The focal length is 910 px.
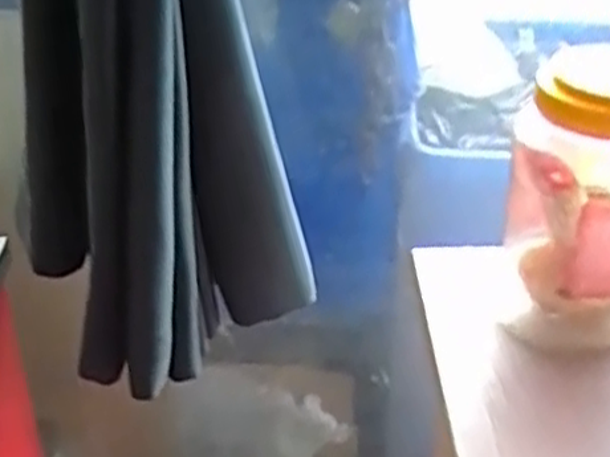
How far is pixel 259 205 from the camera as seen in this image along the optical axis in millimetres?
627

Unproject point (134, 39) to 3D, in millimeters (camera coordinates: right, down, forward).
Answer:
(-96, -107, 517)

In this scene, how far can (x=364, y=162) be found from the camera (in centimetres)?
106.1

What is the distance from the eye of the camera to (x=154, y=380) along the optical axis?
67.6 cm

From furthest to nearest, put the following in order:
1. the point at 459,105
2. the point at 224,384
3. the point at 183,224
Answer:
the point at 459,105 → the point at 224,384 → the point at 183,224

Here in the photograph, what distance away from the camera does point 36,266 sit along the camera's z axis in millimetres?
762

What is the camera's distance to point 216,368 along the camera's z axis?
47.00 inches

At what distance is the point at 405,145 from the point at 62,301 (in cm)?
46.8

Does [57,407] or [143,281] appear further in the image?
[57,407]

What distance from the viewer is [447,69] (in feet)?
4.42

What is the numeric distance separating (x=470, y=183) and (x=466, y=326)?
68.2cm

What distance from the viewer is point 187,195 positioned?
59.9 centimetres

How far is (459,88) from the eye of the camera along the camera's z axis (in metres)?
1.38

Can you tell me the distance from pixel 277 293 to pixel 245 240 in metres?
0.08

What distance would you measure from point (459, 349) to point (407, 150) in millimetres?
597

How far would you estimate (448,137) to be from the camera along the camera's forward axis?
1.21 m

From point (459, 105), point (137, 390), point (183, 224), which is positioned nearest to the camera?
point (183, 224)

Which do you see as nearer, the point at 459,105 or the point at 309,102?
the point at 309,102

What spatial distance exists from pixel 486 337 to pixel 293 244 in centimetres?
16.1

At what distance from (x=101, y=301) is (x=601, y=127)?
36.2 centimetres

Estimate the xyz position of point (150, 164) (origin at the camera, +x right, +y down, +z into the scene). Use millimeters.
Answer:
(-95, -39, 568)

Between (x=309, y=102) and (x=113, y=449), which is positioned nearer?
(x=309, y=102)

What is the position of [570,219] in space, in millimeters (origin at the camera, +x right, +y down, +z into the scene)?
(151, -5, 513)
